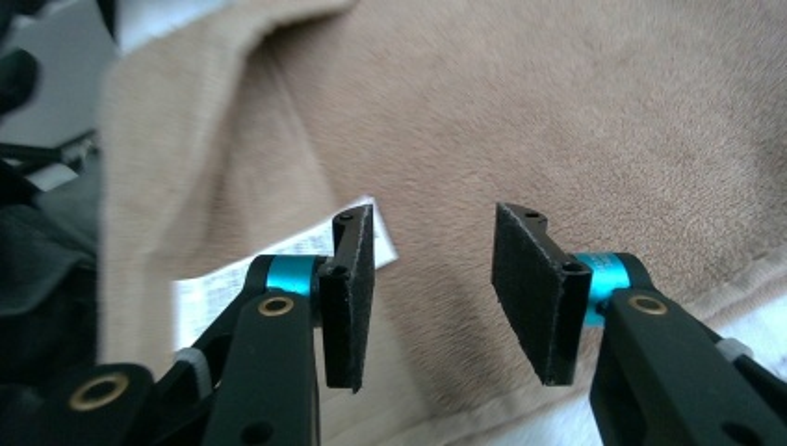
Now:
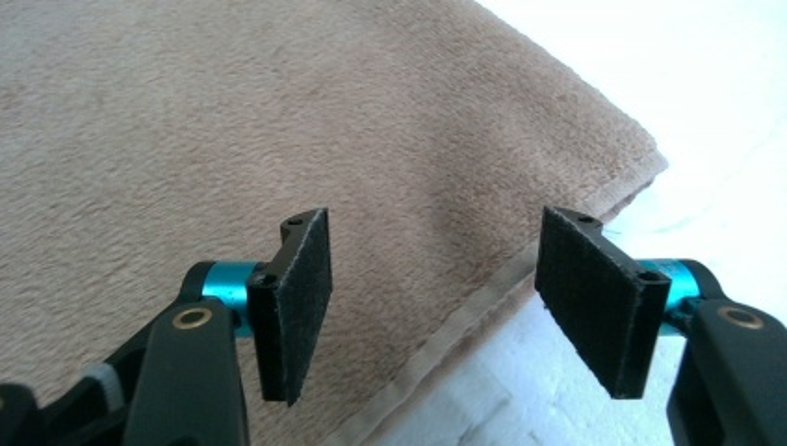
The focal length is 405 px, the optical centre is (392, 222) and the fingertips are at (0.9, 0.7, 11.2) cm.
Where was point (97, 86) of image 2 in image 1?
[440, 53]
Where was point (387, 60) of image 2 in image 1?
[698, 35]
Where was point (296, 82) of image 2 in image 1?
[606, 53]
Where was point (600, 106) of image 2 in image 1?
out of view
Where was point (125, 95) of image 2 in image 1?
[462, 58]
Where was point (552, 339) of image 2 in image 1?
out of view
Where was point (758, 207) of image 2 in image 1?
out of view
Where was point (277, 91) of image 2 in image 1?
[588, 60]
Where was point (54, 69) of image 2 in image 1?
[410, 42]
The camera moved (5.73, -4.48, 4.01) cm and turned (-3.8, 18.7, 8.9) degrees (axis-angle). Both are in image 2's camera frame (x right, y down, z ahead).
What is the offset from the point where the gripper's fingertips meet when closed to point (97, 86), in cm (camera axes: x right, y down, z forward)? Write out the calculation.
Same point in image 1: (440, 53)
Lens distortion: small
With the camera's turn undone = (440, 53) rotated by (3.8, -18.7, -8.9) degrees = (275, 20)
Disparity in x = 275 - 97 = 178 px
Pixels from centre = 275 - 392 = -117 px
Depth = (focal length * move right - pixels from centre * move ahead) / disparity = (405 * 5.73 - (-117) * 4.01) / 178 = (2320.65 - (-469.17)) / 178 = 2789.82 / 178 = 15.7 cm
Right of the camera: about -11.6 cm
Down from the camera: about -5.3 cm
Offset = (right, down, depth) - fingertips = (-11.6, -5.3, 15.7) - (0.9, 0.7, 11.2) = (-12.5, -6.0, 4.5) cm
Between the fingers? no
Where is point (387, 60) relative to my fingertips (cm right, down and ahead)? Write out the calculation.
Same point in image 1: (698, 35)
Lens distortion: small
With the camera's turn undone = (698, 35) rotated by (3.8, -18.7, -8.9) degrees = (505, 3)
Disparity in x = 505 - 387 = 118 px
Pixels from centre = 505 - 392 = 113 px
Depth = (focal length * move right - pixels from centre * move ahead) / disparity = (405 * 5.73 - 113 * 4.01) / 118 = (2320.65 - 453.13) / 118 = 1867.52 / 118 = 15.8 cm
Right of the camera = (x - centre x) * depth / focal length = (387 - 392) * 15.8 / 405 = -0.2 cm
Down from the camera = (y - centre y) * depth / focal length = (60 - 222) * 15.8 / 405 = -6.3 cm
Offset = (right, down, depth) - fingertips = (-0.2, -6.3, 15.8) - (0.9, 0.7, 11.2) = (-1.1, -7.0, 4.6) cm
Between the fingers? no
